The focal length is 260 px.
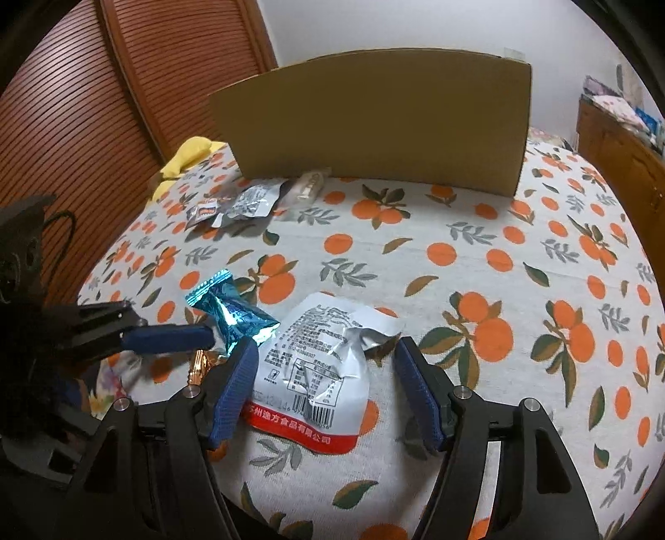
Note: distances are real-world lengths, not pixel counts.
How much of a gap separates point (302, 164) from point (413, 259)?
0.526 ft

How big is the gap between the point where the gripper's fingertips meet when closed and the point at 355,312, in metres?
0.022

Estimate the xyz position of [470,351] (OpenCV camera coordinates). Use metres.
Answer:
(0.075, 0.039, 0.113)

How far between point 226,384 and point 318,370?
0.043 m

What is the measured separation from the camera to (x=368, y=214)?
0.652 feet

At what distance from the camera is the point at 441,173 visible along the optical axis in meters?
0.195

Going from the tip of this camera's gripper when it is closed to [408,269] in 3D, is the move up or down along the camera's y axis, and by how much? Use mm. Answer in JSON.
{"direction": "up", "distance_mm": 40}

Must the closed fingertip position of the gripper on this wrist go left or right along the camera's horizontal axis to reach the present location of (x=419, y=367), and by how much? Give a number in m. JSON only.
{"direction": "right", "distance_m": 0.035}

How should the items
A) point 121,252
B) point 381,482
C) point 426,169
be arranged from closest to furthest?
point 381,482, point 426,169, point 121,252

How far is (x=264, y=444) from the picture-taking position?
0.104 metres

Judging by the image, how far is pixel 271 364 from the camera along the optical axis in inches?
4.48

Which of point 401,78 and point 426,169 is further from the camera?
point 426,169

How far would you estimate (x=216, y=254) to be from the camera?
21.1cm

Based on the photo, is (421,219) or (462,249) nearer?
(462,249)

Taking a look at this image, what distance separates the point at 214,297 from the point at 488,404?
0.492 feet

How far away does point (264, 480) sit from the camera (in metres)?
0.092

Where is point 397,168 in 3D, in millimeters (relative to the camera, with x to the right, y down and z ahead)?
(64, -97, 212)

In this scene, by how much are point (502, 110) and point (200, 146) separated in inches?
29.08

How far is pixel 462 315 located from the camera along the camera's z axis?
0.415 ft

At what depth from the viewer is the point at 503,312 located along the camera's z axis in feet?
0.393

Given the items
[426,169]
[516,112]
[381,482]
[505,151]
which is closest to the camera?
[381,482]

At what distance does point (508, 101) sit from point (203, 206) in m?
0.293

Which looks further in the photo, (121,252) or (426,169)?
(121,252)

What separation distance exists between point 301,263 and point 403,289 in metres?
0.073

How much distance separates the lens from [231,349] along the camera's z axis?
5.33 inches

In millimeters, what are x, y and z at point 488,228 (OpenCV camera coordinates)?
(122, -35, 162)

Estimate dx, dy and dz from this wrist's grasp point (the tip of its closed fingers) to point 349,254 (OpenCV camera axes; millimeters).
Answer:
(15, -51, 46)
